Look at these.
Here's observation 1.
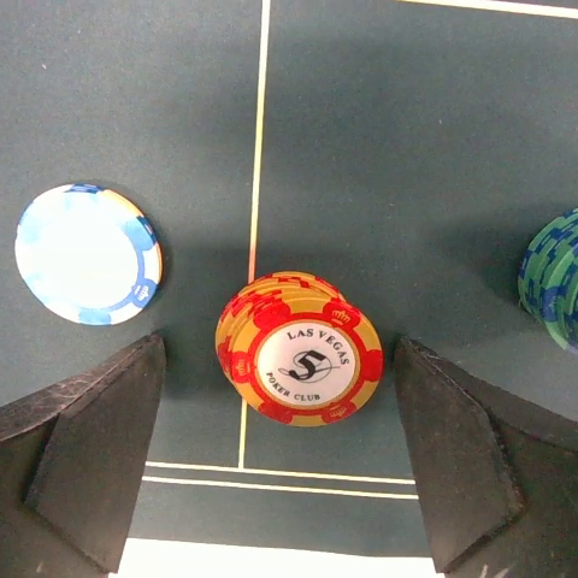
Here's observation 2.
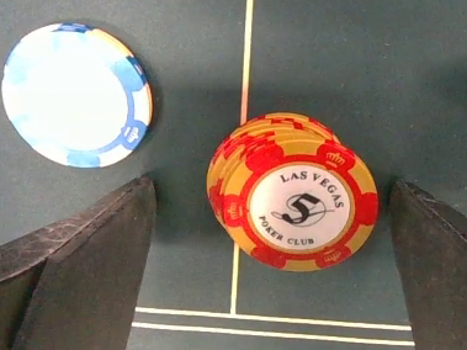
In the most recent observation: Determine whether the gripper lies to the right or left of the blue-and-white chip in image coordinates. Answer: right
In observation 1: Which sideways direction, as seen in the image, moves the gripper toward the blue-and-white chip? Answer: left
